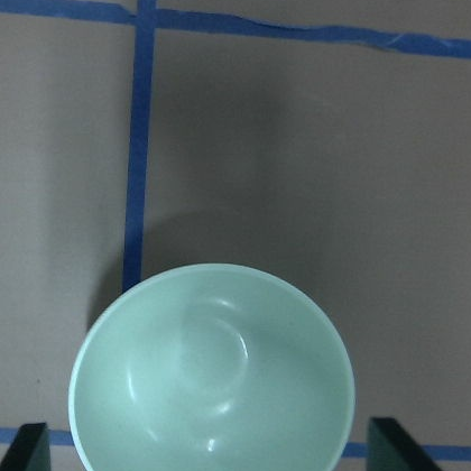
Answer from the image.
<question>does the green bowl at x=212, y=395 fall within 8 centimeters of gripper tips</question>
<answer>no</answer>
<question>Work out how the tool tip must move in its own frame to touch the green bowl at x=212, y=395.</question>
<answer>right 1.4 centimeters, down 4.3 centimeters, forward 13.2 centimeters</answer>
